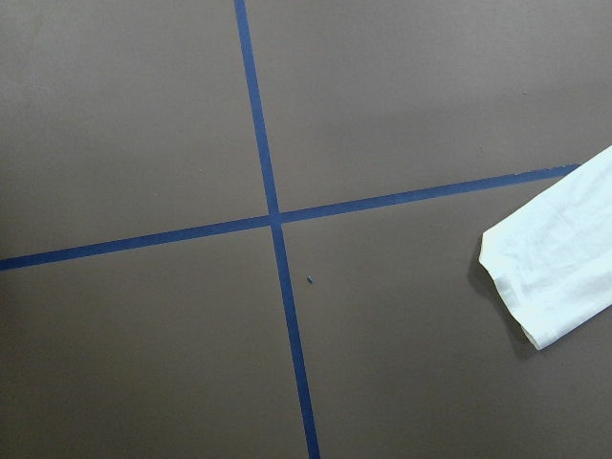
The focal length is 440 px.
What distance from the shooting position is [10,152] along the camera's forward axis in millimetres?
409

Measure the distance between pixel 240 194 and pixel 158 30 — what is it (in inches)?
6.89

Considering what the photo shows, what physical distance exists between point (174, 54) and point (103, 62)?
66 mm

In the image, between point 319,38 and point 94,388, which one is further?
point 319,38

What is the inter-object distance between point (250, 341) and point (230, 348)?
1.8 centimetres

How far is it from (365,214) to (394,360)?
0.444 feet

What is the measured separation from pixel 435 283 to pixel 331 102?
195mm

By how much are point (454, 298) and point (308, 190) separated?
16.8 centimetres

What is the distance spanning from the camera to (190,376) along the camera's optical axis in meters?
0.40

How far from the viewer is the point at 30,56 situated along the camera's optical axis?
0.41m

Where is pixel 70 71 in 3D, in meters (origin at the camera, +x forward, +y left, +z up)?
(0.415, 0.221, 0.151)

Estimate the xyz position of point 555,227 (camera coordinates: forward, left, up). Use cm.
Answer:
(41.6, -23.3, 0.5)

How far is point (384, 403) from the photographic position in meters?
0.40

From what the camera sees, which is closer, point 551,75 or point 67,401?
point 67,401

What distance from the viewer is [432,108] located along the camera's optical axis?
0.42 m

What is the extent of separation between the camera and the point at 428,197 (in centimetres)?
41.7

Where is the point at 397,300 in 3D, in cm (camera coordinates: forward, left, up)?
(40.9, -8.4, -6.3)

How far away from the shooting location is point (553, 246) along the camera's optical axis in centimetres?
41.4

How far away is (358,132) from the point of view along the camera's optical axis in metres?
0.42

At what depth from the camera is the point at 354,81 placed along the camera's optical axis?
0.42 m

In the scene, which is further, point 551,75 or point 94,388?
point 551,75
